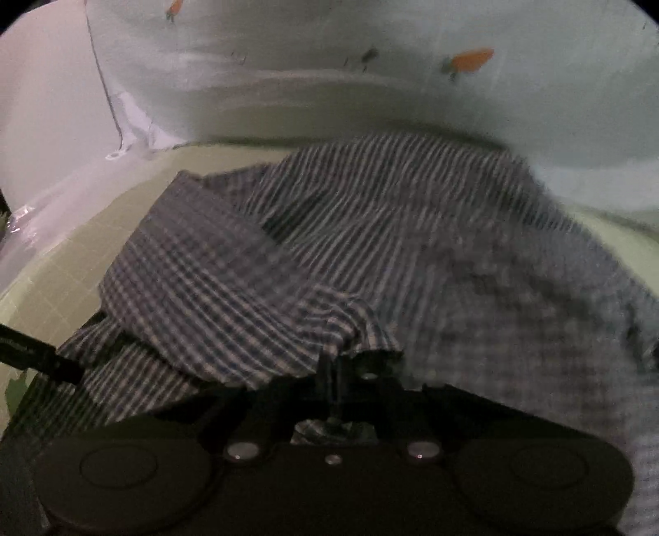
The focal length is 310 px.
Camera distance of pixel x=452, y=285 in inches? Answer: 8.7
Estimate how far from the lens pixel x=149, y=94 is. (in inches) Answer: 17.5
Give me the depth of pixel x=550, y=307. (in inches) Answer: 7.5
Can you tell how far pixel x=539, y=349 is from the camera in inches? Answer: 6.9
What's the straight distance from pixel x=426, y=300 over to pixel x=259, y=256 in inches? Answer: 4.9
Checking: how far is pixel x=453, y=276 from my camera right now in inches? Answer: 8.8
